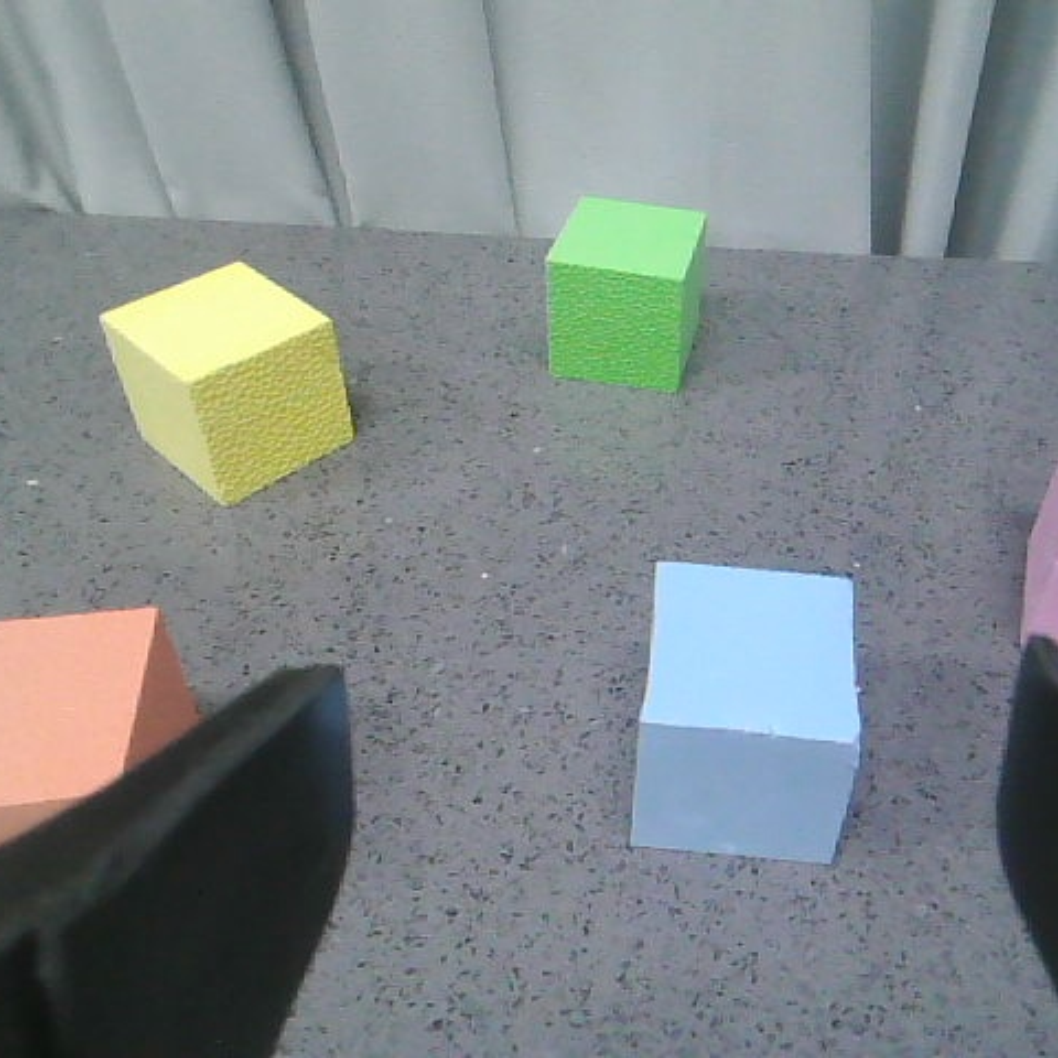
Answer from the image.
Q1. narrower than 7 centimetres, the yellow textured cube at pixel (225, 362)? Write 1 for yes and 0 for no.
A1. 0

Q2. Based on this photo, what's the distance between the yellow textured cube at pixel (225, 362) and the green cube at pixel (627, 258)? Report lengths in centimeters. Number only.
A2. 16.7

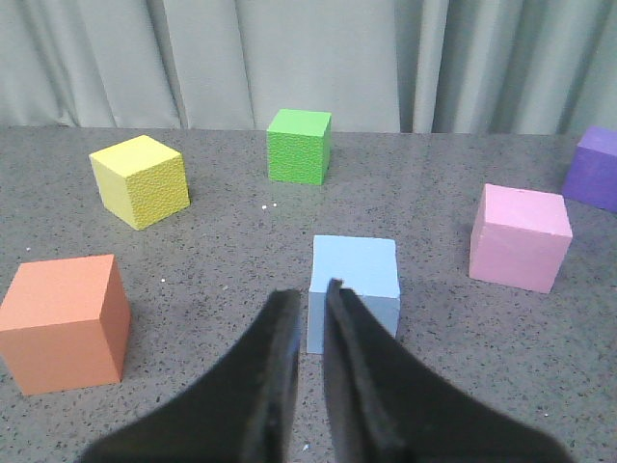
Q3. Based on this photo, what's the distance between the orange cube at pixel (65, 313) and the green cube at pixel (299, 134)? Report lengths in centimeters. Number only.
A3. 28.5

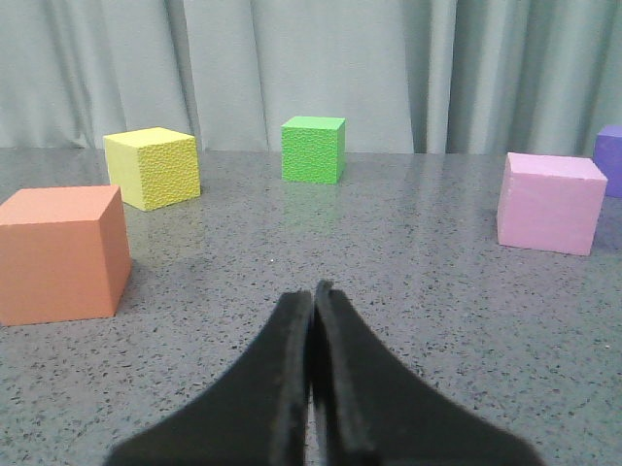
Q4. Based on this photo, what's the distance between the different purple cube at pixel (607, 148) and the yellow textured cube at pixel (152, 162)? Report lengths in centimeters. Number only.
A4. 43.4

